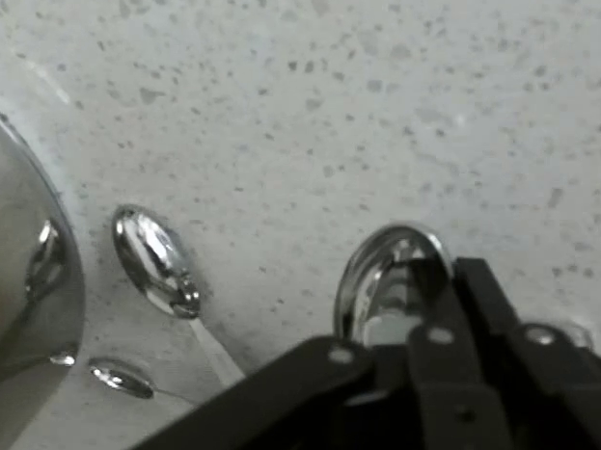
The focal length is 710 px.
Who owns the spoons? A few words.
Can't tell from the photo.

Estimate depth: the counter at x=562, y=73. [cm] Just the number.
15.9

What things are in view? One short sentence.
Shiny metal spoons, part of a curved reflective metal object, and a black gripper over a pale counter.

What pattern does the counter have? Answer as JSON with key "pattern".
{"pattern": "speckled"}

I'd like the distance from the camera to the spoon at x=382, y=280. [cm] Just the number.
17.7

